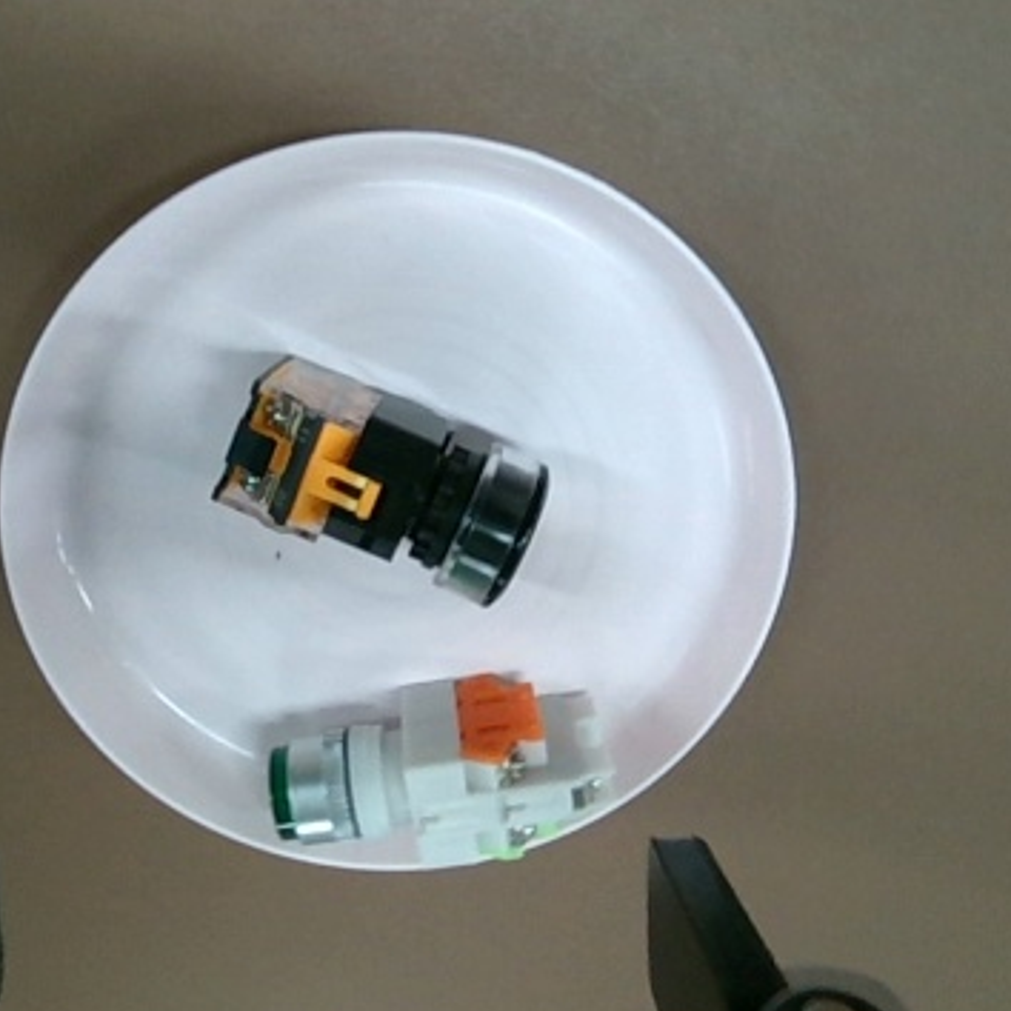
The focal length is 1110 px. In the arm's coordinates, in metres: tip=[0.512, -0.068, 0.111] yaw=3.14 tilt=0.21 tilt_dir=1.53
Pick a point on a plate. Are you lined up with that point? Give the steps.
Plate: at (675, 384)
Going straight down, the gripper lands at: (349, 546)
Offset right in the picture ≈ 0.078 m
Offset up in the picture ≈ 0.041 m
Picture right, in the arm's axes = (cos(yaw), sin(yaw)) = (cos(3.14), sin(3.14)) = (-1.000, 0.002)
Picture up, in the arm's axes = (-sin(yaw), cos(yaw)) = (-0.002, -1.000)
Move = offset right × picture right + offset up × picture up = 0.078 × (-1.000, 0.002) + 0.041 × (-0.002, -1.000) = (-0.078, -0.041) m
Target = tip + move = (0.512, -0.068) + (-0.078, -0.041) = (0.434, -0.109) m
Distance to move = √((-0.078)² + (-0.041)²) = 0.088 m
Lined up (within 0.02 m)? 0.088 ≥ 0.02, so no
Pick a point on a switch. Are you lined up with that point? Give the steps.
Switch: at (375, 486)
Going straight down, the gripper lands at: (349, 546)
Offset right in the picture ≈ 0.008 m
Offset up in the picture ≈ 0.029 m
Picture right, in the arm's axes = (cos(yaw), sin(yaw)) = (cos(3.14), sin(3.14)) = (-1.000, 0.002)
Picture up, in the arm's axes = (-sin(yaw), cos(yaw)) = (-0.002, -1.000)
Move = offset right × picture right + offset up × picture up = 0.008 × (-1.000, 0.002) + 0.029 × (-0.002, -1.000) = (-0.008, -0.029) m
Target = tip + move = (0.512, -0.068) + (-0.008, -0.029) = (0.504, -0.097) m
Distance to move = √((-0.008)² + (-0.029)²) = 0.030 m
Lined up (within 0.02 m)? 0.030 ≥ 0.02, so no
